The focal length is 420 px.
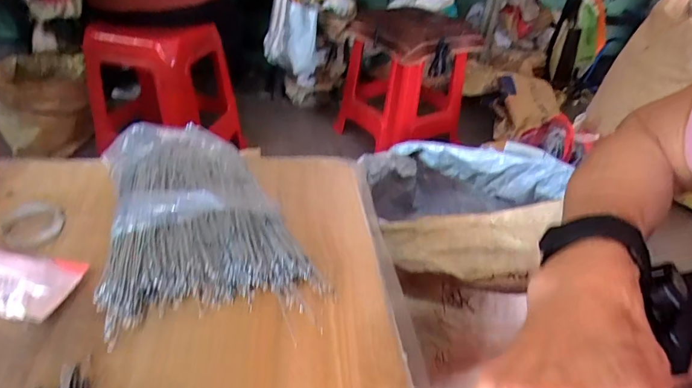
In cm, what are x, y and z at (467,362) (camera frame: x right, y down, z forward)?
(18.5, 25.7, 64.3)

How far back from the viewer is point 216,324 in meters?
0.30

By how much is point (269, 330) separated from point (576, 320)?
0.19 m

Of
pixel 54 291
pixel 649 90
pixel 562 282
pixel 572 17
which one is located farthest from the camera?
pixel 572 17

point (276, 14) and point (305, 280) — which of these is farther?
point (276, 14)

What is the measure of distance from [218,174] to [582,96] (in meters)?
2.31

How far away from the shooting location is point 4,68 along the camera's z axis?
1.43 metres

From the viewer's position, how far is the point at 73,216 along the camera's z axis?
387mm

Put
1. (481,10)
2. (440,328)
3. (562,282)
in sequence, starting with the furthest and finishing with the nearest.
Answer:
(481,10) > (440,328) > (562,282)

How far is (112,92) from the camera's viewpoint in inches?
76.23

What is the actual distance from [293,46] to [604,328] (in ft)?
5.95

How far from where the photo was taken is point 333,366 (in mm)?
284

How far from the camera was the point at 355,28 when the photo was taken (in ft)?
5.49

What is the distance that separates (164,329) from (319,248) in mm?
135

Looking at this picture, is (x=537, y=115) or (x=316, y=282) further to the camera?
(x=537, y=115)

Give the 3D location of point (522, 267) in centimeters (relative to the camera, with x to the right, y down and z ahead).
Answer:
(19.7, 8.3, 47.4)

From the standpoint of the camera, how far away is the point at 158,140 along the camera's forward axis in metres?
0.42

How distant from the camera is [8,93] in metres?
1.36

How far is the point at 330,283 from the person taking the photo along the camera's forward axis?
0.34 m

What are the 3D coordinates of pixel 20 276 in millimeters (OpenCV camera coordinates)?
(-227, 58, 295)

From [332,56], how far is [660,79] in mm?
1356

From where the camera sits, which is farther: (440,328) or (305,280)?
(440,328)

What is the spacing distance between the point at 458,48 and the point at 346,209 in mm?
1333
